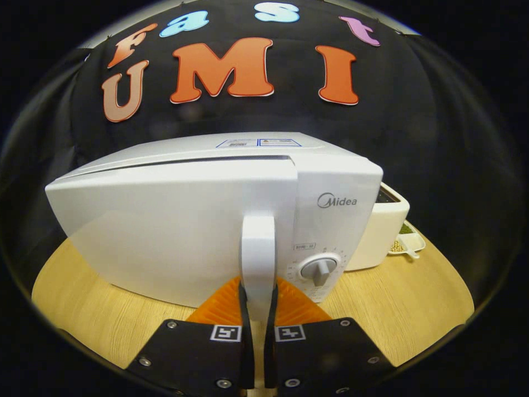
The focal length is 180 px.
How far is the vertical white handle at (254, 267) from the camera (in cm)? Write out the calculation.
True size ≈ 2.0 cm
Opposite edges: (241, 268), (274, 267)
Size in the image = √((274 - 241)² + (268 - 267)²) = 33 px
Depth = focal length · true size / size in the image = 180 · 2.0 / 33 = 10.9 cm
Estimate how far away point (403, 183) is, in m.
0.584
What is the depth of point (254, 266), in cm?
10.6
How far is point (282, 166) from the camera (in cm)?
11.2
